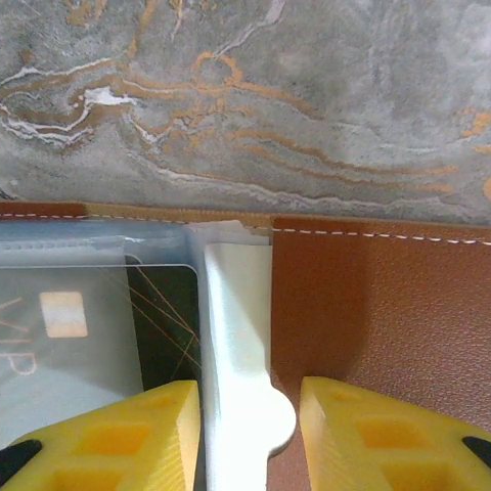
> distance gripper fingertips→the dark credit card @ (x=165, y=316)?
2.9 centimeters from the fingertips.
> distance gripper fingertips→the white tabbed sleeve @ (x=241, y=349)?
1.4 centimeters from the fingertips.
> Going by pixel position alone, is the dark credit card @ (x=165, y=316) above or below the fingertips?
The dark credit card @ (x=165, y=316) appears above the fingertips in the image.
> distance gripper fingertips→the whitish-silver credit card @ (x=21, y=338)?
5.3 centimeters from the fingertips.
